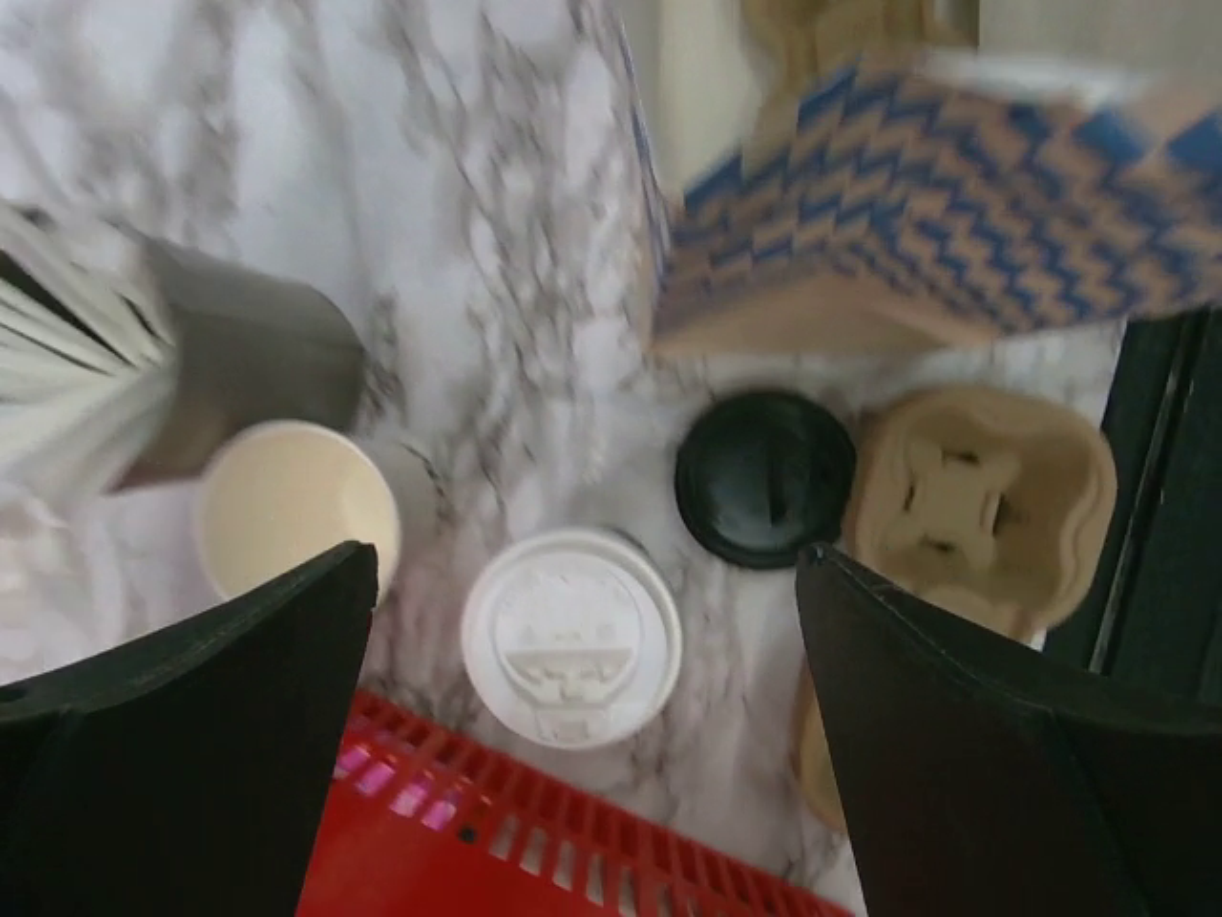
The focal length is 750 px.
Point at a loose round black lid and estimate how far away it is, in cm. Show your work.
Position in the image: (766, 478)
Endpoints: (740, 565), (783, 391)
Size in the image = sqrt((783 - 740)^2 + (565 - 391)^2) = 179 px
Physical size: about 9.2 cm
Depth = focal length * physical size / size in the image = 750 * 9.2 / 179 = 38.5 cm
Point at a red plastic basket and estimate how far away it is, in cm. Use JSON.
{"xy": [497, 803], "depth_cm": 35.2}
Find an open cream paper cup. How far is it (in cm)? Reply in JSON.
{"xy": [296, 507], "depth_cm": 30.8}
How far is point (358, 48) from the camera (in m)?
0.397
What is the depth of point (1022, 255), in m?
0.201
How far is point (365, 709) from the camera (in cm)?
39.7
